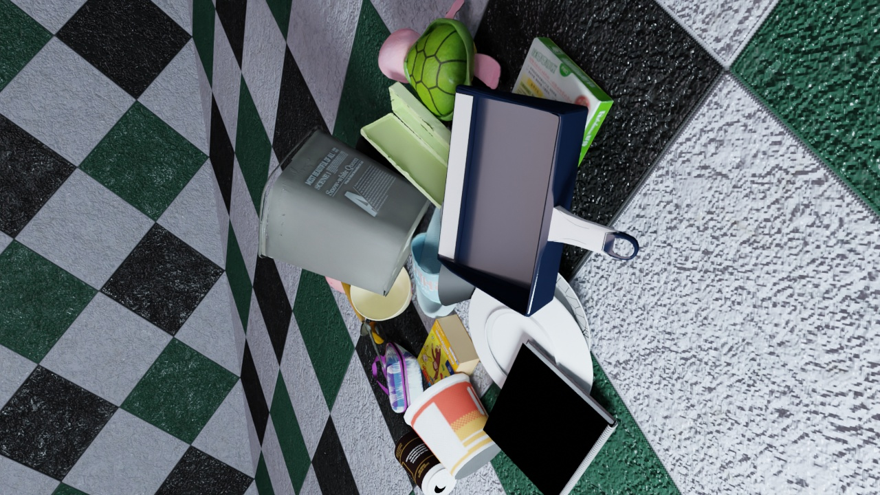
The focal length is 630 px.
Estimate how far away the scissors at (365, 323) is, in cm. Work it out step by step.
Edges: (343, 282), (376, 374)
Real size across the line of sight ~ 18.8 cm
Apparent size = sqrt((376 - 343)**2 + (374 - 282)**2) = 98 px
Distance from the camera = focal length * real size / apparent size = 630 * 18.8 / 98 = 120.9 cm
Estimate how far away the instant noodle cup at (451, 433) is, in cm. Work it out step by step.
Edges: (430, 386), (483, 466)
Real size across the line of sight ~ 15.2 cm
Apparent size = sqrt((483 - 430)**2 + (466 - 386)**2) = 96 px
Distance from the camera = focal length * real size / apparent size = 630 * 15.2 / 96 = 99.8 cm
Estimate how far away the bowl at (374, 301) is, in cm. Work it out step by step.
Edges: (351, 304), (411, 283)
Real size across the line of sight ~ 12.0 cm
Apparent size = sqrt((411 - 351)**2 + (304 - 283)**2) = 64 px
Distance from the camera = focal length * real size / apparent size = 630 * 12.0 / 64 = 118.1 cm
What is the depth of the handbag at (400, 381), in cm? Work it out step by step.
Edges: (385, 344), (416, 398)
Real size across the line of sight ~ 12.5 cm
Apparent size = sqrt((416 - 385)**2 + (398 - 344)**2) = 62 px
Distance from the camera = focal length * real size / apparent size = 630 * 12.5 / 62 = 127.0 cm
